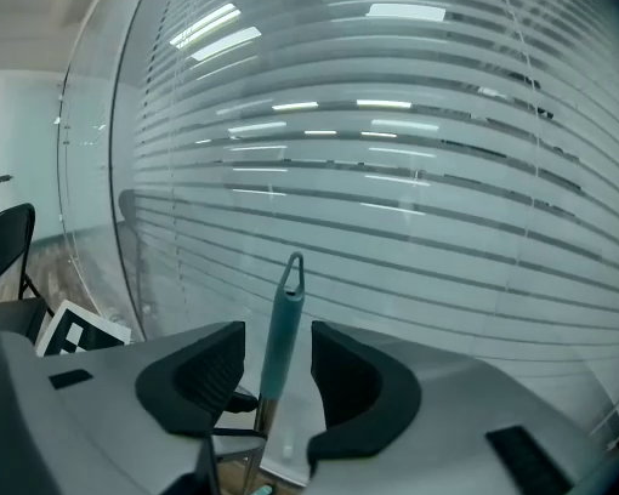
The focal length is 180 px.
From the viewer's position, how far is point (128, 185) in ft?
0.756

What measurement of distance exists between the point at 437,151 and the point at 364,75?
0.073 m

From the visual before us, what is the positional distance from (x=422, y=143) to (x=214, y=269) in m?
0.256

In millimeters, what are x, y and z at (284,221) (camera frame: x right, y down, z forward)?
(-22, -23, 161)

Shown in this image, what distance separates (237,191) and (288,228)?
0.220 feet

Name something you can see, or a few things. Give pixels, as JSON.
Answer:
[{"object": "teal grip", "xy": [282, 331]}]

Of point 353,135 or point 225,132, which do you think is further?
point 225,132

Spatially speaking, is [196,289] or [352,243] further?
[196,289]

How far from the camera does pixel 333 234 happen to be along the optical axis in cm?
14.8

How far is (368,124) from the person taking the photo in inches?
4.42

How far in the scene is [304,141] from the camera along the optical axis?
13.1 centimetres

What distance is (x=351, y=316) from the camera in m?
0.166

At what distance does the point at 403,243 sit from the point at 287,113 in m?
0.136

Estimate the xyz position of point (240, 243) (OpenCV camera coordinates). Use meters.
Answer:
(-0.075, -0.004, 0.192)

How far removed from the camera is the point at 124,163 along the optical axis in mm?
214

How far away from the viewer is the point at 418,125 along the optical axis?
102mm

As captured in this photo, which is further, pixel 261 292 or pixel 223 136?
pixel 261 292

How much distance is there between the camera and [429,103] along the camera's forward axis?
9.4 cm
